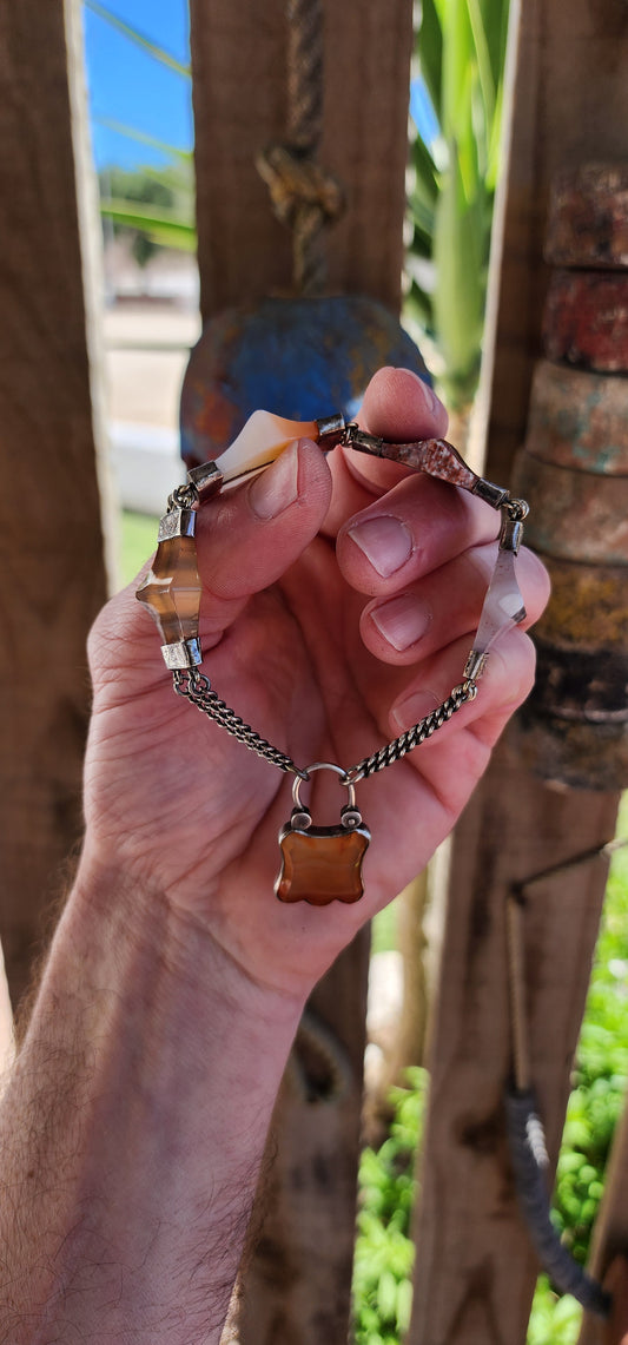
what depth is the bracelet at
=> 25.4 cm.
what depth is the agate padlock charm at
=> 26.9 cm.
what depth is the orange agate stone near (173,591) at
=> 24.9 cm.
